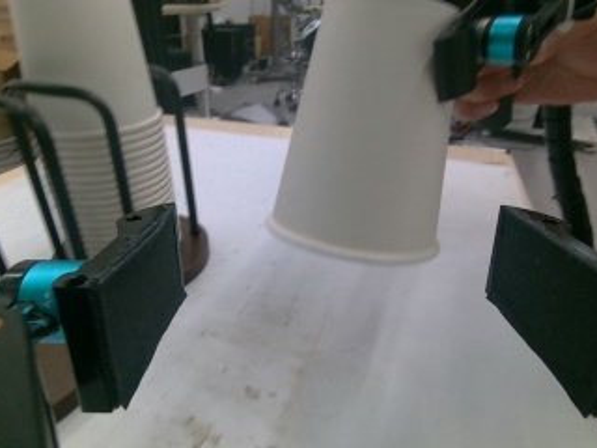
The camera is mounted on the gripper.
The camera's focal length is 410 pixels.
### Checking: how far is the cup at pixel (364, 131) from my camera right now? Report lengths in mm. Reply in plain English.
Approximately 142 mm.

### Give me the depth of pixel (435, 322). Report lengths in mm. Reply in plain English.
It's about 247 mm away.

### I'd like the distance from the camera to pixel (288, 277). Report lengths in mm. Reply in plain English.
It's roughly 284 mm from the lens.

### Tell me which of pixel (318, 361) and pixel (284, 217) sits nearer to the lens. Reply in plain English.
I'd say pixel (284, 217).

